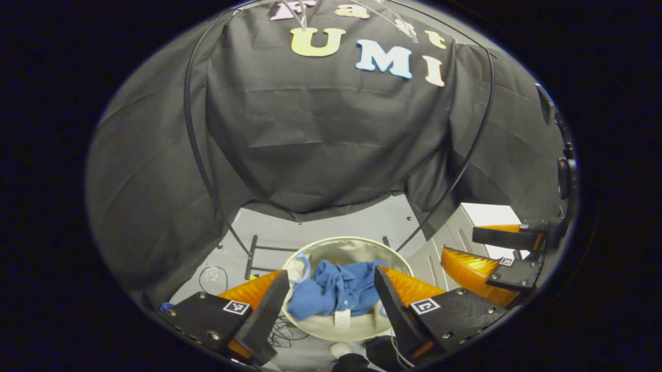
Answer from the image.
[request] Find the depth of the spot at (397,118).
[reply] Close to 790 millimetres.
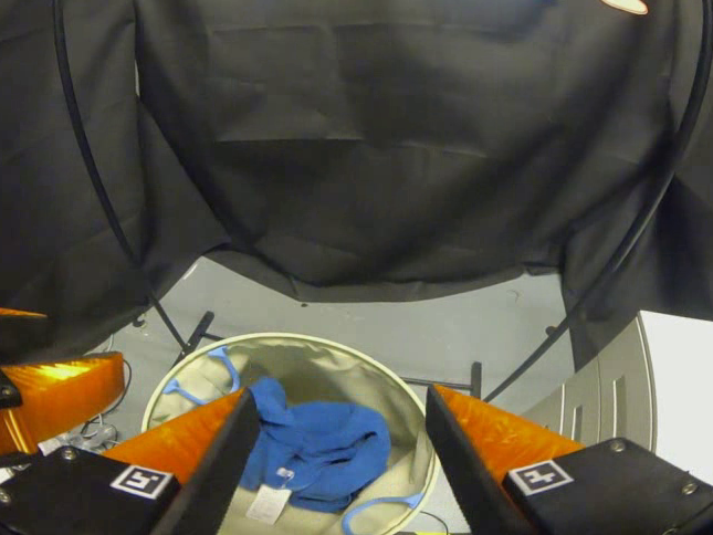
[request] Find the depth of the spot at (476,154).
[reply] Close to 786 millimetres.
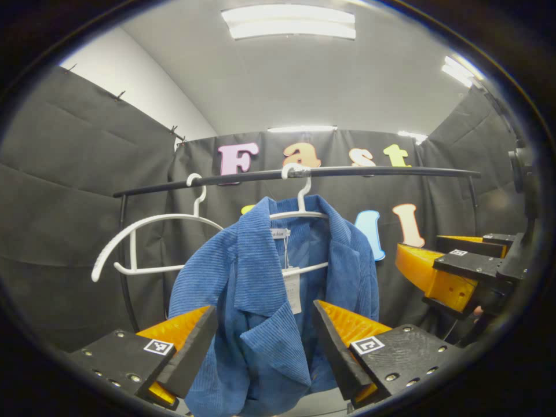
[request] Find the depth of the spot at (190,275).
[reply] Close to 171 millimetres.
